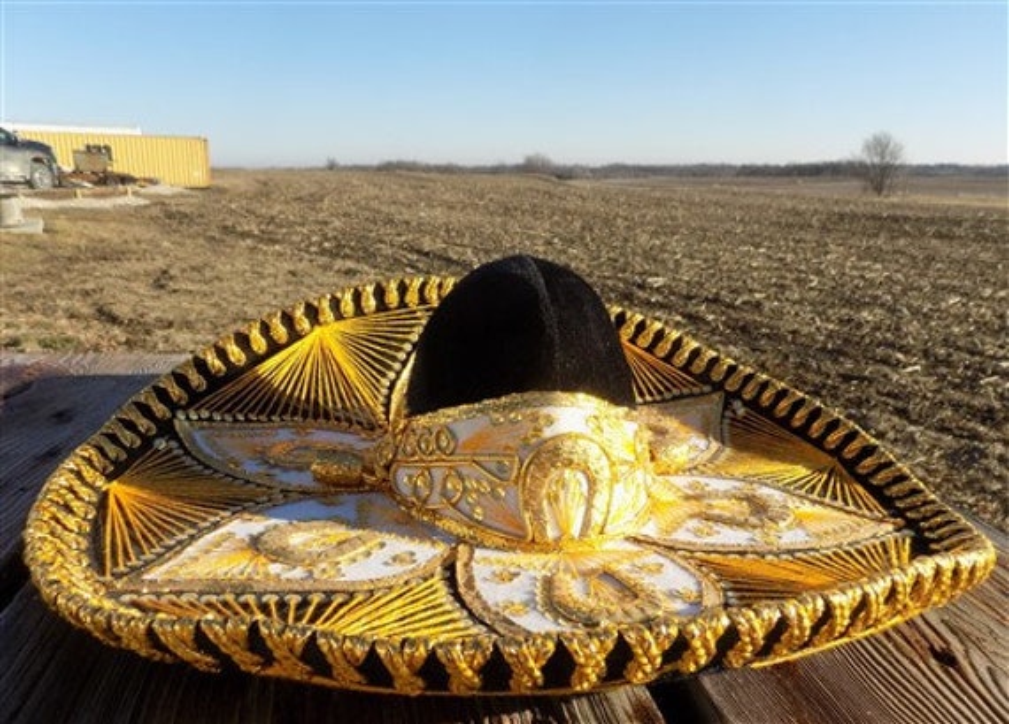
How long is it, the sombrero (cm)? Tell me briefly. around 62.5 cm
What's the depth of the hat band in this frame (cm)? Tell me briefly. About 80.4 cm from the camera.
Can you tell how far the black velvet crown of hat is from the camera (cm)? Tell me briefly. It's roughly 82.5 cm from the lens.
